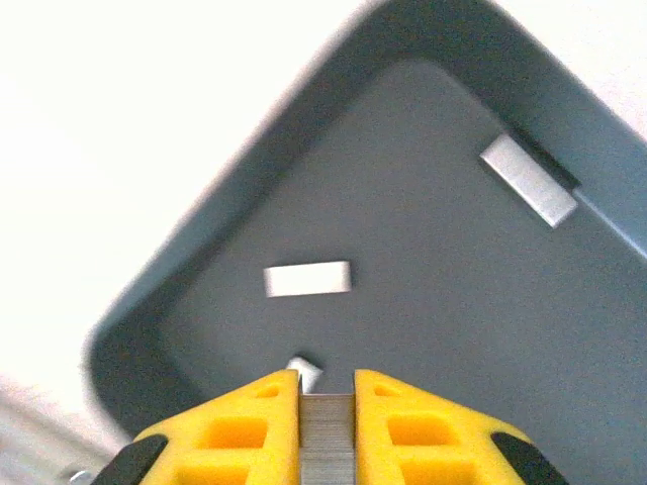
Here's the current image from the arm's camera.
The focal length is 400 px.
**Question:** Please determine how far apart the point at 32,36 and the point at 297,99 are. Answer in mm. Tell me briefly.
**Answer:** Straight-line distance, the point at 32,36 to the point at 297,99: 138 millimetres.

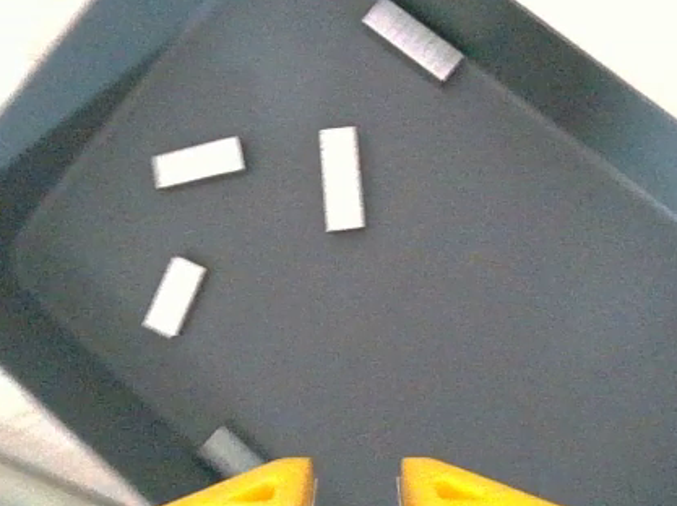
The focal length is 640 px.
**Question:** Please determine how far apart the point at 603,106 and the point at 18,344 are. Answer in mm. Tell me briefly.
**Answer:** Straight-line distance, the point at 603,106 to the point at 18,344: 203 millimetres.

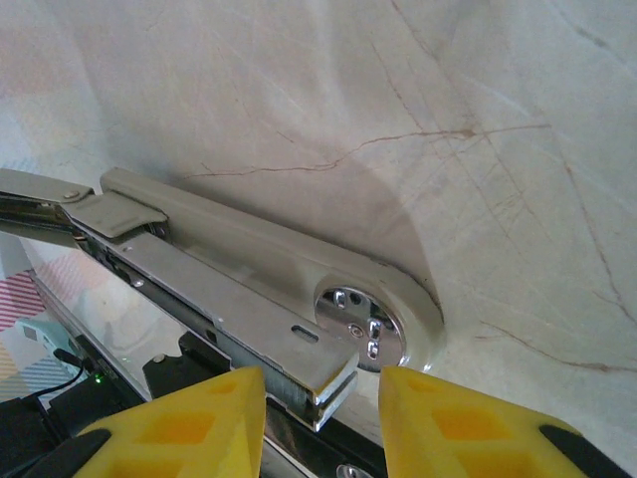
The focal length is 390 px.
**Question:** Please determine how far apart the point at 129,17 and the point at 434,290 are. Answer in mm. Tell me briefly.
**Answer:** Straight-line distance, the point at 129,17 to the point at 434,290: 140 millimetres.

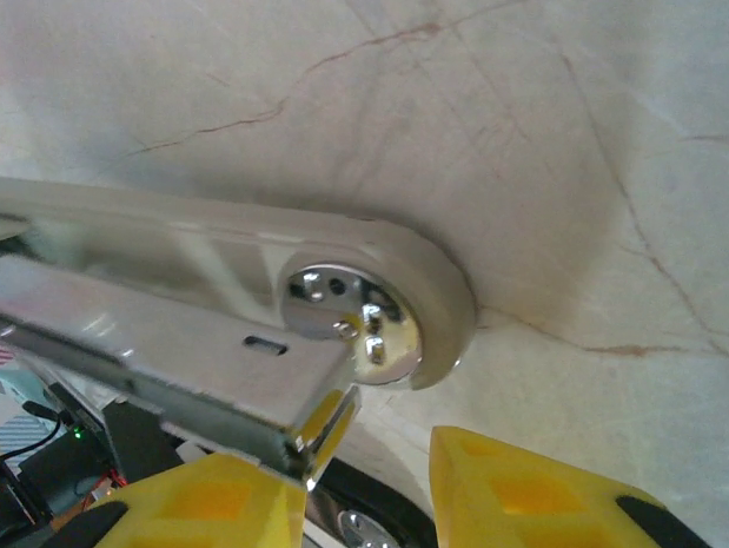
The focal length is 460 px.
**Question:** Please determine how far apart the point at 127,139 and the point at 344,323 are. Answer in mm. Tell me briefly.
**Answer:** Straight-line distance, the point at 127,139 to the point at 344,323: 98 millimetres.

